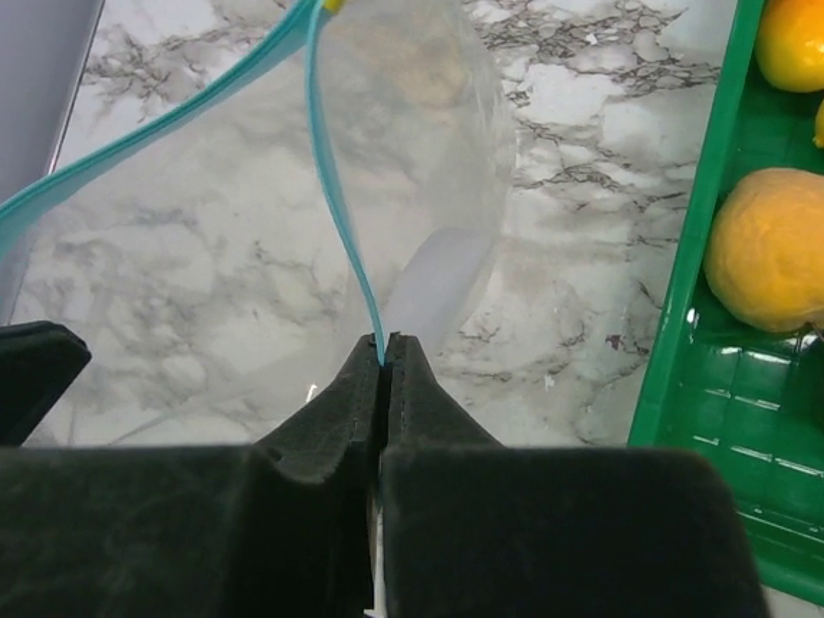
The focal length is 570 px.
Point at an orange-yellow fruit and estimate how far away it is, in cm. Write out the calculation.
Location: (788, 265)
Opposite edges: (788, 168), (788, 331)
Size in the image = 331 − 168 = 163 px
Real size ≈ 7.7 cm
Depth = focal length × real size / size in the image = 570 × 7.7 / 163 = 26.9 cm
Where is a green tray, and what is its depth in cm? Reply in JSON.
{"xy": [726, 387], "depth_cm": 30.9}
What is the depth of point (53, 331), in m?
0.152
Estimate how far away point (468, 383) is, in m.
0.362
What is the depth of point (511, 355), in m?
0.356
